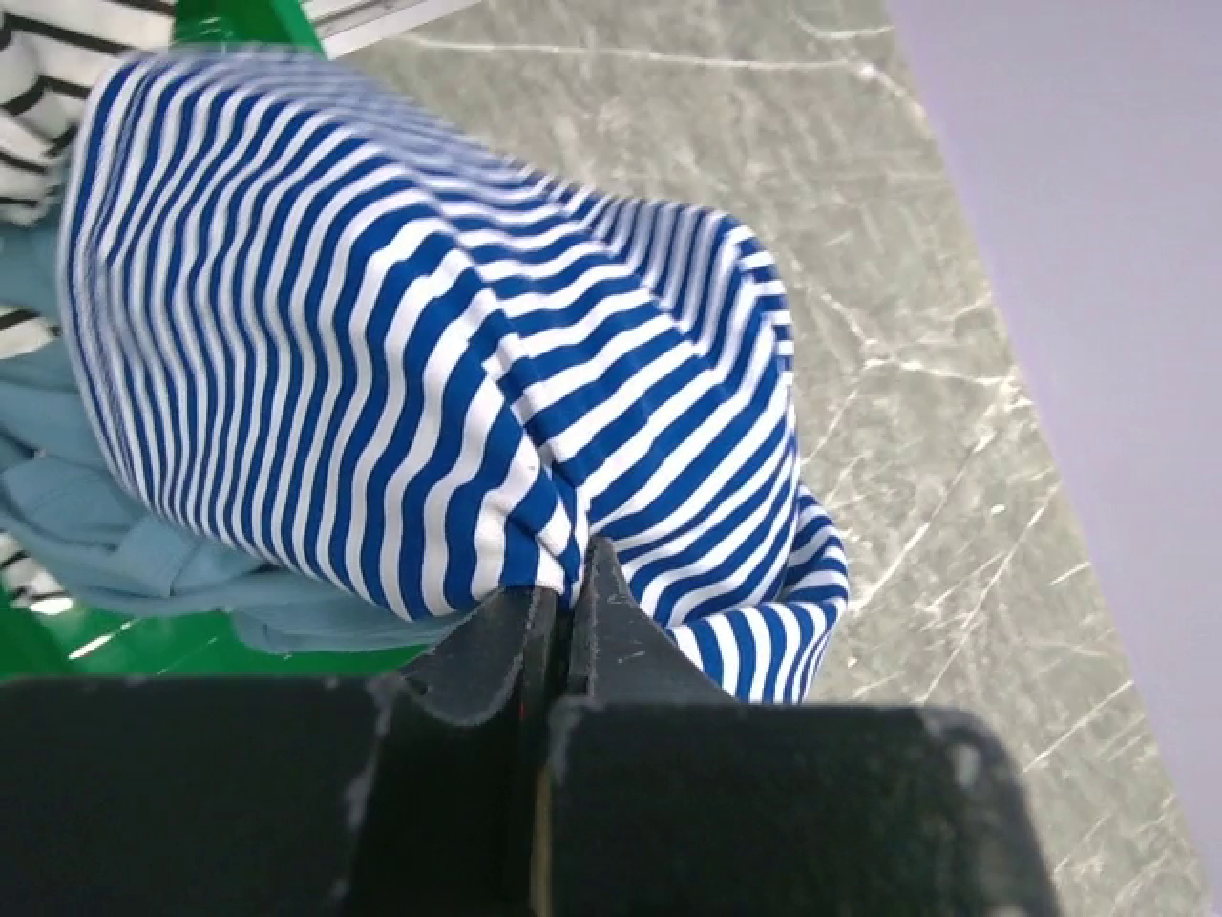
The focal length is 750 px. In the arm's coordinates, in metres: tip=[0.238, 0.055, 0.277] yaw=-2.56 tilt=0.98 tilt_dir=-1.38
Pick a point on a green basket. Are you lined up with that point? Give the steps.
Green basket: at (79, 640)
Going straight down, the gripper lands at: (339, 493)
Offset right in the image ~ -0.109 m
Offset up in the image ~ -0.061 m
Image right, in the arm's axes = (cos(yaw), sin(yaw)) = (cos(-2.56), sin(-2.56)) = (-0.836, -0.549)
Image up, in the arm's axes = (-sin(yaw), cos(yaw)) = (0.549, -0.836)
Move = offset right * image right + offset up * image up = -0.109 * (-0.836, -0.549) + (-0.061) * (0.549, -0.836) = (0.058, 0.111) m
New position = tip + move = (0.238, 0.055) + (0.058, 0.111) = (0.296, 0.166) m
Distance to move = sqrt(0.058**2 + 0.111**2) = 0.125 m
Lined up (within 0.02 m)? 0.125 >= 0.02, so no
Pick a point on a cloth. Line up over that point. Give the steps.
Cloth: at (401, 363)
Going straight down, the gripper lands at: (339, 493)
Offset right in the image ~ -0.036 m (as if seen from straight overhead; perspective puts the point's pixel right of the landing spot)
Offset up in the image ~ 0.034 m
Image right, in the arm's axes = (cos(yaw), sin(yaw)) = (cos(-2.56), sin(-2.56)) = (-0.836, -0.549)
Image up, in the arm's axes = (-sin(yaw), cos(yaw)) = (0.549, -0.836)
Move = offset right * image right + offset up * image up = -0.036 * (-0.836, -0.549) + 0.034 * (0.549, -0.836) = (0.049, -0.009) m
New position = tip + move = (0.238, 0.055) + (0.049, -0.009) = (0.287, 0.046) m
Distance to move = sqrt(0.049**2 + (-0.009)**2) = 0.050 m
Lined up to begin with (within 0.02 m)? 0.050 >= 0.02, so no
